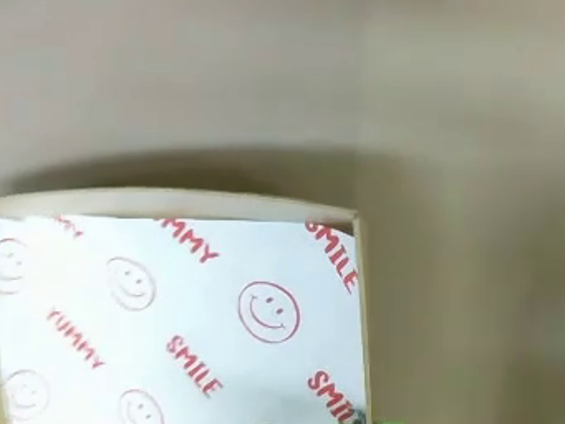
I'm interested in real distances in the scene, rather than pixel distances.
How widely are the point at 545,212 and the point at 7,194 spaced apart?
164mm

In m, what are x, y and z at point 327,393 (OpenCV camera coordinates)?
(0.011, 0.047, 0.151)

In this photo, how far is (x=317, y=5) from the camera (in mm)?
152

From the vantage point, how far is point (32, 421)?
0.19 metres

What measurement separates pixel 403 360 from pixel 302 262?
0.141 feet

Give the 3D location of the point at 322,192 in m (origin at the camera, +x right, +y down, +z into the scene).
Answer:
(0.010, -0.005, 0.160)

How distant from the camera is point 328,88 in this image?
6.10 inches

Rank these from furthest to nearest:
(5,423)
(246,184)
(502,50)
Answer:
1. (5,423)
2. (246,184)
3. (502,50)

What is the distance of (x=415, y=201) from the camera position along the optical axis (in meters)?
0.15

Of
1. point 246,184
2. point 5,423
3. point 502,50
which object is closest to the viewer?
point 502,50

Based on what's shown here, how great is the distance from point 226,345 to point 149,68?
8.0cm

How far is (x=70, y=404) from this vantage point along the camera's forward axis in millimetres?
179

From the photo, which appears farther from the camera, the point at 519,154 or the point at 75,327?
the point at 75,327

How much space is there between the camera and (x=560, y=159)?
5.61 inches

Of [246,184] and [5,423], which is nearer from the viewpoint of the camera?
[246,184]

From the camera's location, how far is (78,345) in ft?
0.57

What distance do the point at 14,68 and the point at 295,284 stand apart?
11.5 cm

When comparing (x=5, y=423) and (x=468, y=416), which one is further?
(x=5, y=423)

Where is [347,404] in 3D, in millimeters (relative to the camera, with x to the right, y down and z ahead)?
(16, 50, 150)

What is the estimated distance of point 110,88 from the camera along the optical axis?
0.17 m

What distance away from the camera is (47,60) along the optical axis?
175 millimetres

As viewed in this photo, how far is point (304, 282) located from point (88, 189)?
75 millimetres

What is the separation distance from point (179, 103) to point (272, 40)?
0.102 ft
